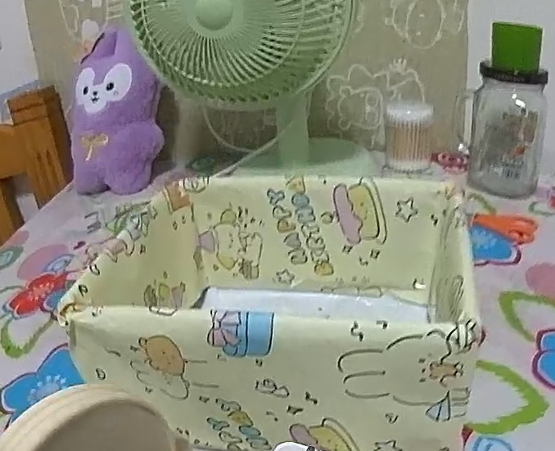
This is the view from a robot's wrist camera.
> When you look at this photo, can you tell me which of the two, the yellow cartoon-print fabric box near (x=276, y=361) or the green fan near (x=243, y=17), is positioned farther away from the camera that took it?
The green fan
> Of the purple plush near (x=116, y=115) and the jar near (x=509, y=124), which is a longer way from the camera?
The purple plush
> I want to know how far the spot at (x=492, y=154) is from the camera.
49.0 centimetres
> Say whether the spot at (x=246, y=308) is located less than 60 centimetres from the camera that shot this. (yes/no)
Yes
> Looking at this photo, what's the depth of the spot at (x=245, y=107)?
48.2 centimetres
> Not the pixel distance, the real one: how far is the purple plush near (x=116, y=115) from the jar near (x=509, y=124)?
44.4 centimetres
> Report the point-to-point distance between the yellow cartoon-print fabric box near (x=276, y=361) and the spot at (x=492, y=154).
38.4 centimetres
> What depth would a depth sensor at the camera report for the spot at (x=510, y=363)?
29.0 centimetres
